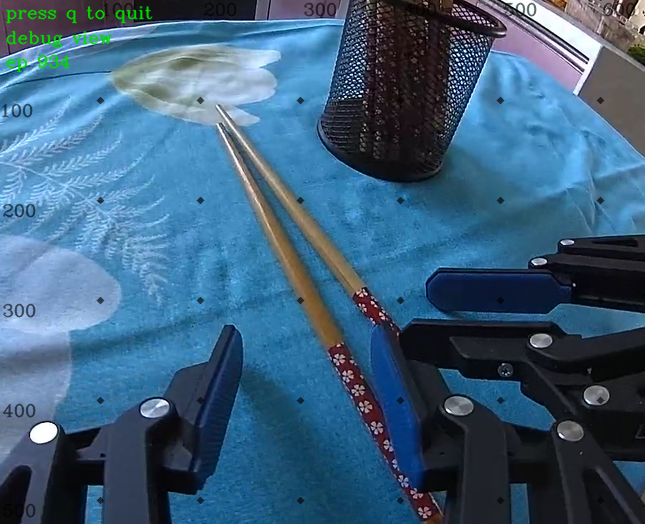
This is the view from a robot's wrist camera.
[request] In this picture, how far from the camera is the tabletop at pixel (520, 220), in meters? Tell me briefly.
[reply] Around 0.210 m.
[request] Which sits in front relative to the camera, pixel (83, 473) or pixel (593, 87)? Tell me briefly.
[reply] The closer one is pixel (83, 473).
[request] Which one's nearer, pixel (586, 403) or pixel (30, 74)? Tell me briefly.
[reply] Pixel (586, 403) sits closer.
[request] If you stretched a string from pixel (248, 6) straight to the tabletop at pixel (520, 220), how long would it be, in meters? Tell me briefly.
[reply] My estimate is 2.314 m.
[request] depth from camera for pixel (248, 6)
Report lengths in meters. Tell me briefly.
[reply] Its depth is about 1.900 m.
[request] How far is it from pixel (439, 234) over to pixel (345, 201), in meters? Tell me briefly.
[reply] Just about 0.051 m.
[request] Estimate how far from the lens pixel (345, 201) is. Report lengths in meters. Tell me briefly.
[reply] Pixel (345, 201) sits about 0.190 m away.
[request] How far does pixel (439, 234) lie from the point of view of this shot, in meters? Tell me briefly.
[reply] I'd estimate 0.189 m.
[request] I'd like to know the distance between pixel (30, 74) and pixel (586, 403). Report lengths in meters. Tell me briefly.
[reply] ~0.356 m
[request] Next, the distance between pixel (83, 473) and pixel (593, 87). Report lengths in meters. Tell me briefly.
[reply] They're about 0.834 m apart.
